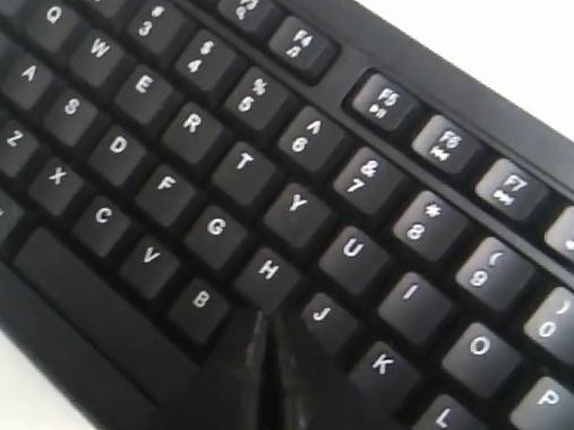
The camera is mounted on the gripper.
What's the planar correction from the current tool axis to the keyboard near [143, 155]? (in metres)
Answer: The gripper should go 0.035 m to the left and 0.035 m up.
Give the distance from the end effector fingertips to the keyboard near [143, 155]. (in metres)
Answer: Looks like 0.076 m.
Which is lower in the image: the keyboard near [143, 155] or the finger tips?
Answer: The finger tips are lower in the image.
